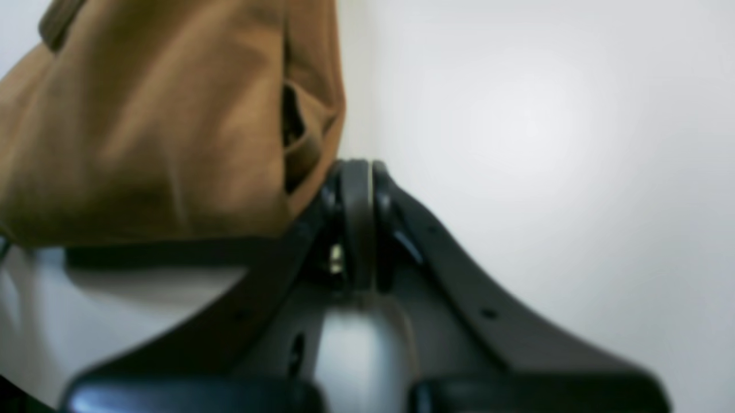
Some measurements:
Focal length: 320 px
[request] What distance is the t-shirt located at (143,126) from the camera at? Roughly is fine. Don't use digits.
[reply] ninety-five millimetres
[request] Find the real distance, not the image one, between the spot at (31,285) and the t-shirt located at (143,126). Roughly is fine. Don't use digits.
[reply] one hundred fifty-six millimetres
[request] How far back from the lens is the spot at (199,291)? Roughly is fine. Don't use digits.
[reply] one hundred forty-six millimetres
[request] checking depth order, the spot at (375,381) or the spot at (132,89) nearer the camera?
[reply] the spot at (132,89)
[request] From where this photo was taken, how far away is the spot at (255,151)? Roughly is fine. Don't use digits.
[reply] ninety-eight millimetres
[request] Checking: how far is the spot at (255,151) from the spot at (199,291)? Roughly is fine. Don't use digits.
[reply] eighty-six millimetres
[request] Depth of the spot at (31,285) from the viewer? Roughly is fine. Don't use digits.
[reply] one hundred seventy-one millimetres
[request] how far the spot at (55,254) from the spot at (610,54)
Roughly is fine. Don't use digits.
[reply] two hundred eighty-six millimetres
